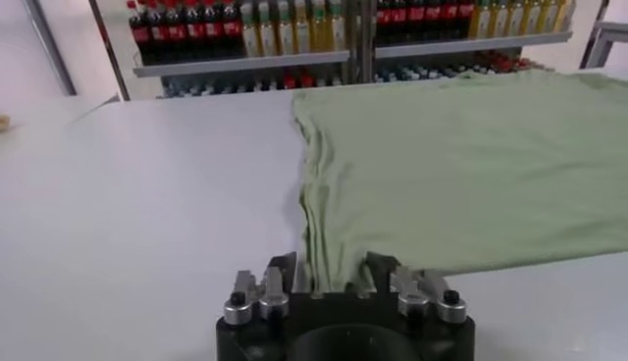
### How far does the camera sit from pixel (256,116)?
The depth is 508 millimetres.

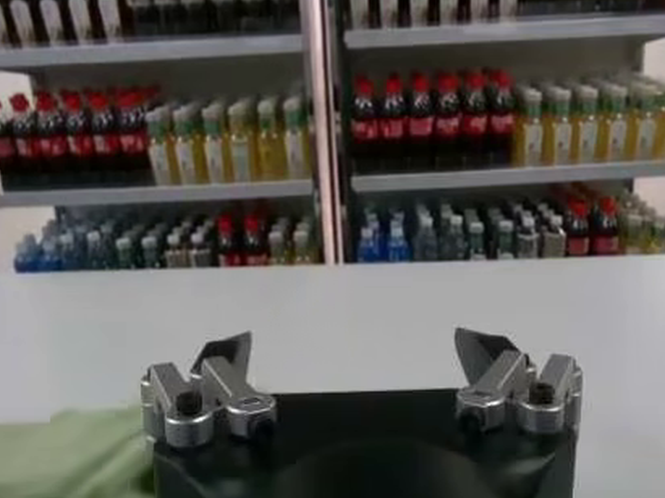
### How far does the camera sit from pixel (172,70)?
The depth is 1637 millimetres.

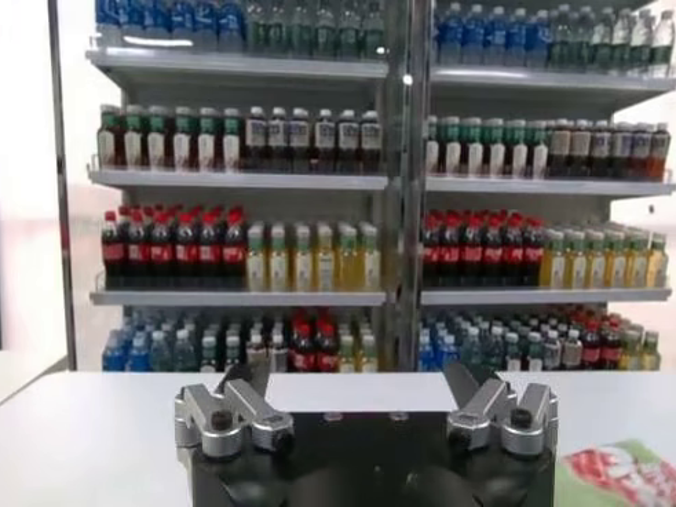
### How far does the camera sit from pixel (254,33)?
The depth is 1353 millimetres.

